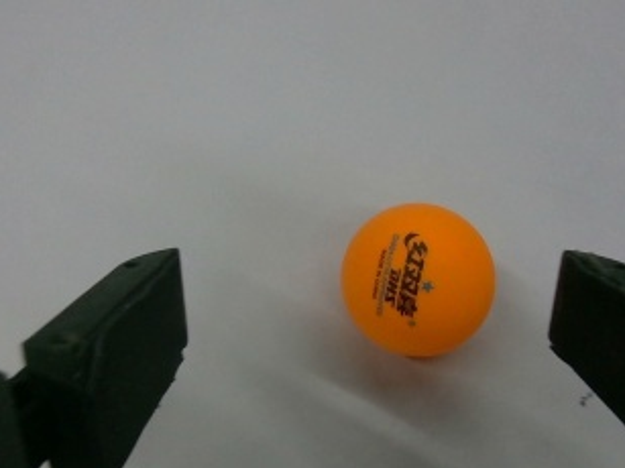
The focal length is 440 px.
Estimate the orange ball's real width, not how big it looks in the image. 3.6cm
Camera distance of the orange ball? 10.0cm
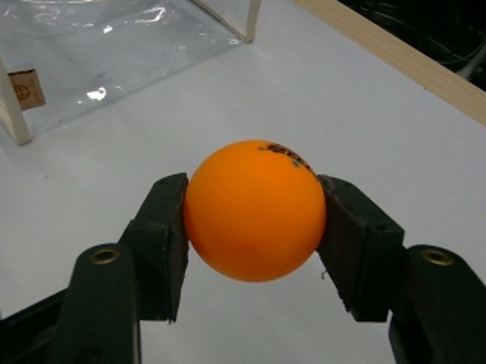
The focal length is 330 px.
Camera distance of the orange ball? 6.7cm
